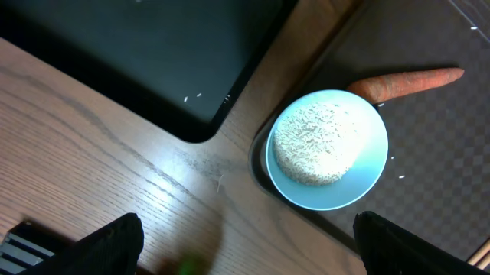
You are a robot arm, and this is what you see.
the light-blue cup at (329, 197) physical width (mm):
120
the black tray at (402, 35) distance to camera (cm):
26.6
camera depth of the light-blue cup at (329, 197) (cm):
26.3
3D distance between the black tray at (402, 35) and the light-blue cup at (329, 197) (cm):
19.2
